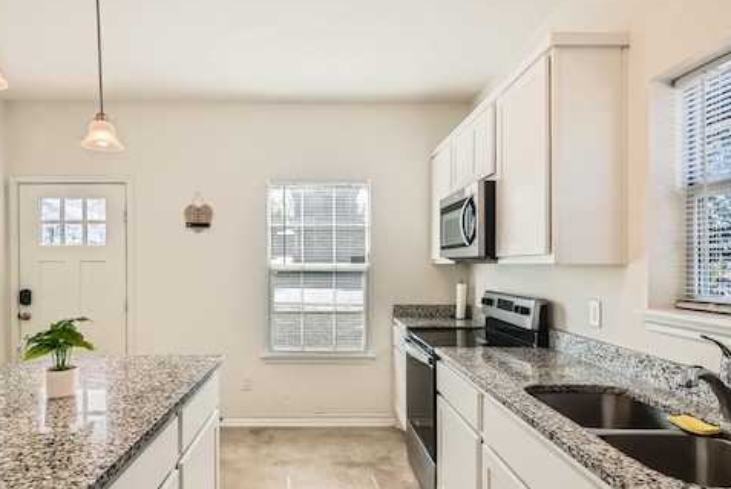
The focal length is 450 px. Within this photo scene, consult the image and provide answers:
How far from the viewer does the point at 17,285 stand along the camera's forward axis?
3.59 m

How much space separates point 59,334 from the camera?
4.48ft

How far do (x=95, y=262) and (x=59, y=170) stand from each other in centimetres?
86

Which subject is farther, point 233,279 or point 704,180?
point 233,279

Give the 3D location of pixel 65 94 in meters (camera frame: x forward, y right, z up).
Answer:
(3.53, -2.51, 1.25)

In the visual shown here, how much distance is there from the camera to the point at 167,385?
1.63 meters

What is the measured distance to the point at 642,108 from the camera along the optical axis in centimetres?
187

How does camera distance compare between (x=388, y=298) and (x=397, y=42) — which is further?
(x=388, y=298)

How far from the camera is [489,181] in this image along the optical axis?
8.29 feet

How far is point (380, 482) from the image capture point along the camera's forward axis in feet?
9.19

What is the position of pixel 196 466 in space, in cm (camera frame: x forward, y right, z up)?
(171, -68, -89)

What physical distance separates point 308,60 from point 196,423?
241 centimetres

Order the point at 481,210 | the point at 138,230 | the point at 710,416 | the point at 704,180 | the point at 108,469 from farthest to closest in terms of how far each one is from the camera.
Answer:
the point at 138,230, the point at 481,210, the point at 704,180, the point at 710,416, the point at 108,469

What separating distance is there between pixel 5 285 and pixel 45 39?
2.18 m

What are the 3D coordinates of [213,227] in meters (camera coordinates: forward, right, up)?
(3.76, -1.33, 0.14)

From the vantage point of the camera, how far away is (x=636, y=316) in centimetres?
191

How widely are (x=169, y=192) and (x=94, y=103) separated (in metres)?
1.01

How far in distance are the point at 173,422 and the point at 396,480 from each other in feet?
6.02

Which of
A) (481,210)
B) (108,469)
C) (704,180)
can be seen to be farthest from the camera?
(481,210)

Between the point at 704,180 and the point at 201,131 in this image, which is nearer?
the point at 704,180

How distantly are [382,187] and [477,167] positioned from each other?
1.25 meters

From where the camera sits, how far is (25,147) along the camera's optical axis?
11.9 feet

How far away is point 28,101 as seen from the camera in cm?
364
